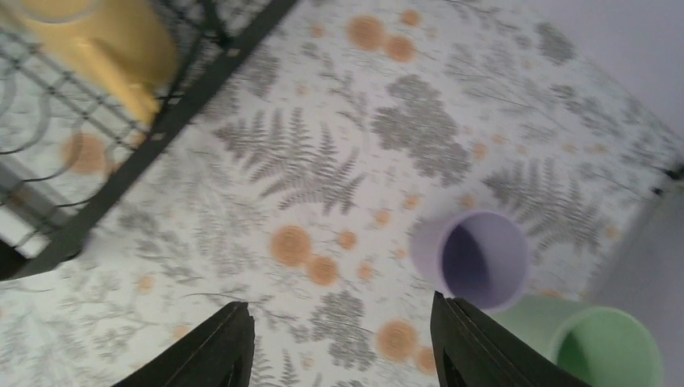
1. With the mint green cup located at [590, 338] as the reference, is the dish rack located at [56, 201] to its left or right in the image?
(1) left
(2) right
(1) left
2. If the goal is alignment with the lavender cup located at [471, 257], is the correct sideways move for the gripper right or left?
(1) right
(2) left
(1) right
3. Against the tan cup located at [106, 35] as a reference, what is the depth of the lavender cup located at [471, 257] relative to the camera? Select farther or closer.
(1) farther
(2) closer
(1) farther
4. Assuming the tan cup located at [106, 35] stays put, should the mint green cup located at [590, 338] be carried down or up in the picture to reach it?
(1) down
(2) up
(2) up
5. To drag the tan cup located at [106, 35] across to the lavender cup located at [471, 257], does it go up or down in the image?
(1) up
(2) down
(2) down
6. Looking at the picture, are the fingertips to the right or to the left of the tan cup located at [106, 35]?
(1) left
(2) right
(2) right
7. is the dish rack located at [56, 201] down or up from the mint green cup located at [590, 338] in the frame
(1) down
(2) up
(2) up
